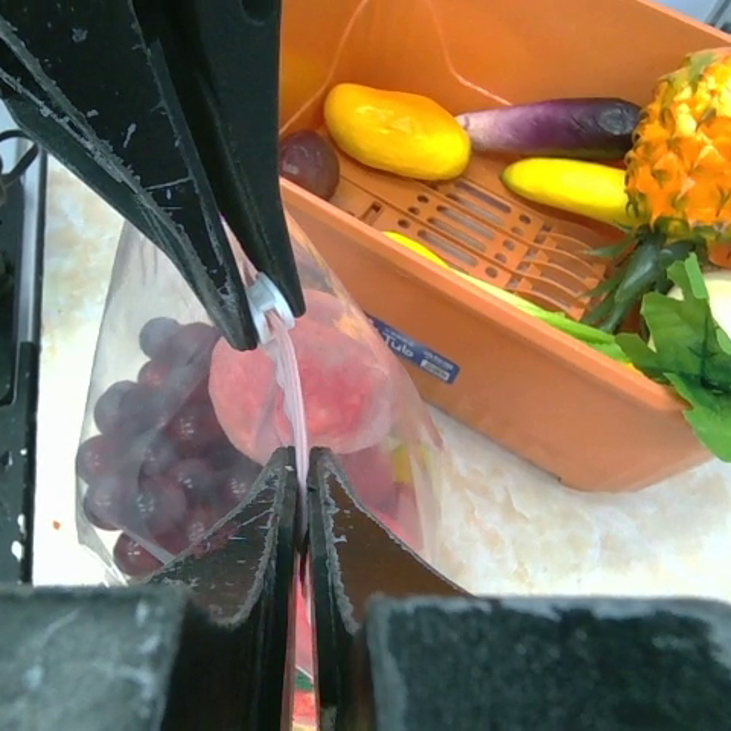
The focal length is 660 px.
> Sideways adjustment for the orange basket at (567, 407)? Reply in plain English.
Close to 13.2cm to the right.
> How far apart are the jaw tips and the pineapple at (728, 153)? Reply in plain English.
About 32.7cm.
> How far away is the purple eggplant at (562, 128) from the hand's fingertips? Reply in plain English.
41.8cm away.
